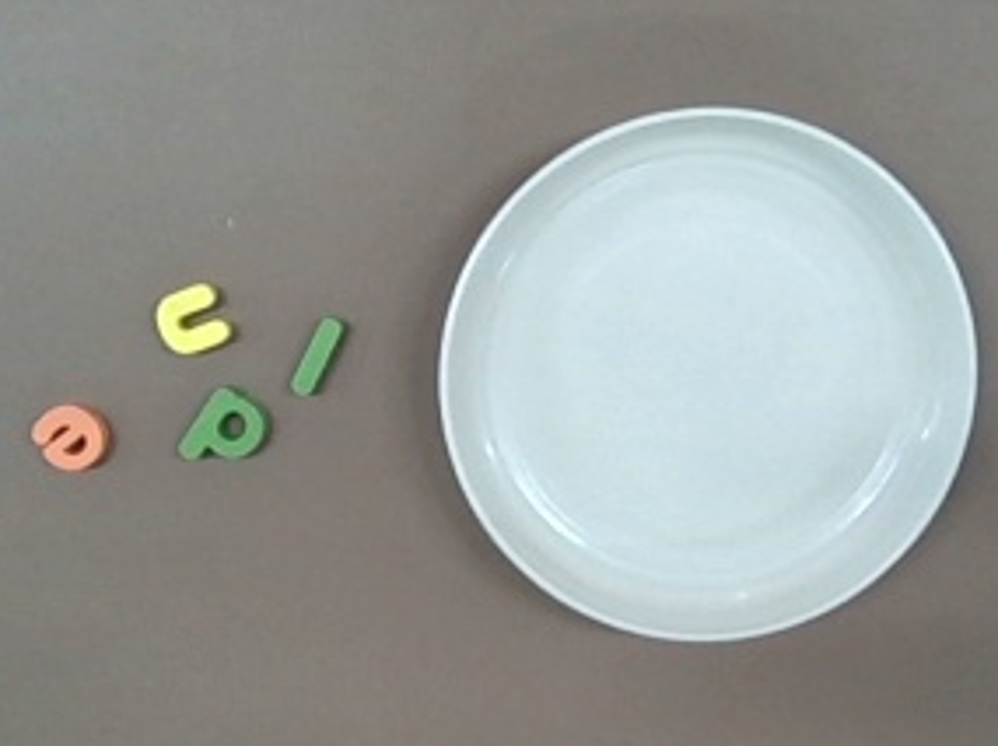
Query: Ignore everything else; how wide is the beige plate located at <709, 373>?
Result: About 19.9 centimetres.
